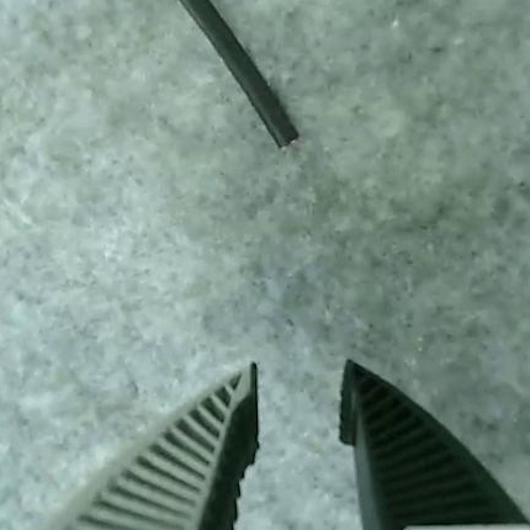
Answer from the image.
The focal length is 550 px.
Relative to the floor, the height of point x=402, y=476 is 0.047 m.
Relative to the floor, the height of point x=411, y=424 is 0.033 m.
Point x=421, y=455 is 0.042 m above the floor.
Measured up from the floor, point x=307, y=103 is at 0.000 m.
